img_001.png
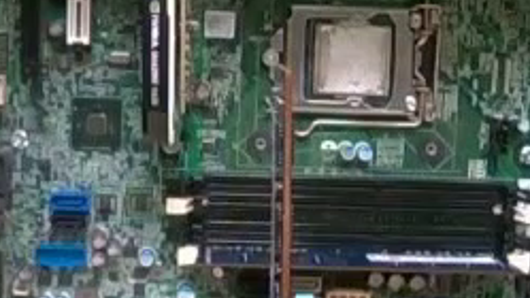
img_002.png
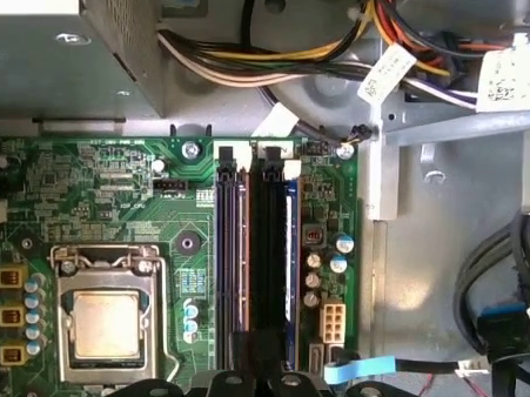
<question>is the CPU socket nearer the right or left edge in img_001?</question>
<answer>right</answer>
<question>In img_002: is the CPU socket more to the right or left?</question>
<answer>left</answer>
